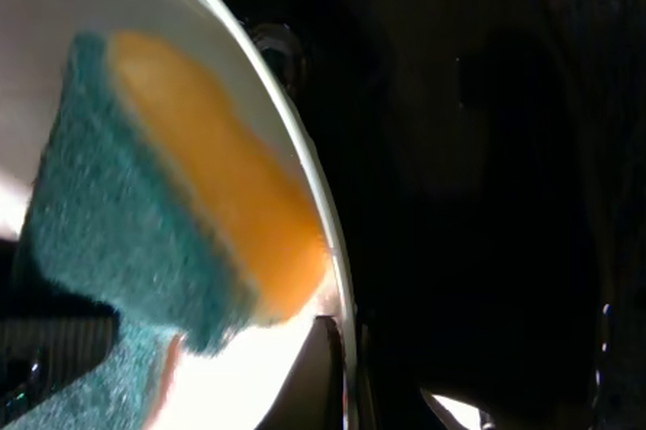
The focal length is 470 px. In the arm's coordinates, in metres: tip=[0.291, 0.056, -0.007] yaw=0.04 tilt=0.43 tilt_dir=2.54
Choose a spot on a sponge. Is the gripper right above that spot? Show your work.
Sponge: pixel (165, 242)
Going straight down, the gripper lands at: (341, 344)
Gap right in the picture: about -0.023 m
Gap up in the picture: about 0.027 m
Picture right, in the arm's axes = (cos(yaw), sin(yaw)) = (cos(0.04), sin(0.04)) = (0.999, 0.040)
Picture up, in the arm's axes = (-sin(yaw), cos(yaw)) = (-0.040, 0.999)
Move = gap right * picture right + gap up * picture up = -0.023 * (0.999, 0.040) + 0.027 * (-0.040, 0.999) = (-0.024, 0.026) m
Goal = tip + move = (0.291, 0.056) + (-0.024, 0.026) = (0.267, 0.082) m
Distance to move = sqrt((-0.024)^2 + 0.026^2) = 0.035 m
Lined up (within 0.02 m)? 0.035 >= 0.02, so no
